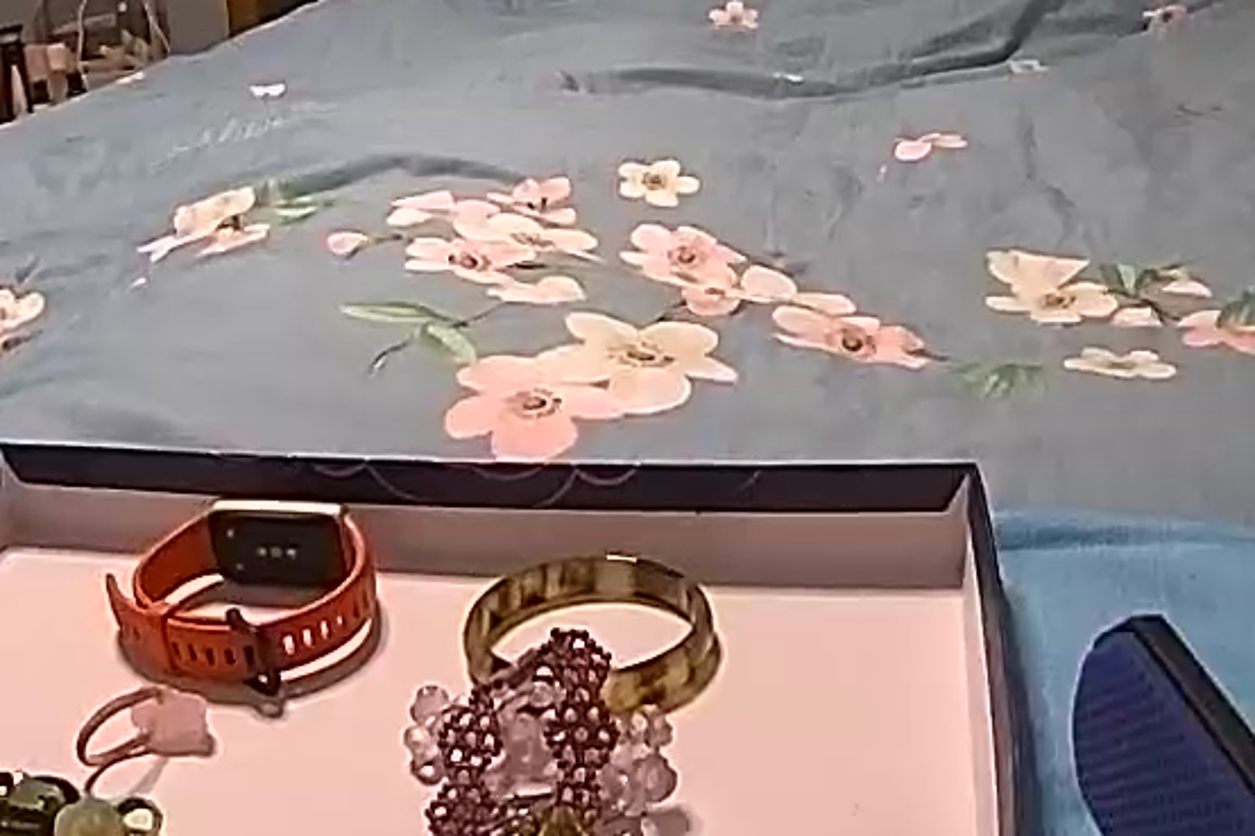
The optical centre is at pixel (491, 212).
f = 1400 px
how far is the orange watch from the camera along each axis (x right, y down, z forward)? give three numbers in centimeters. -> [-7.6, 10.0, 33.4]
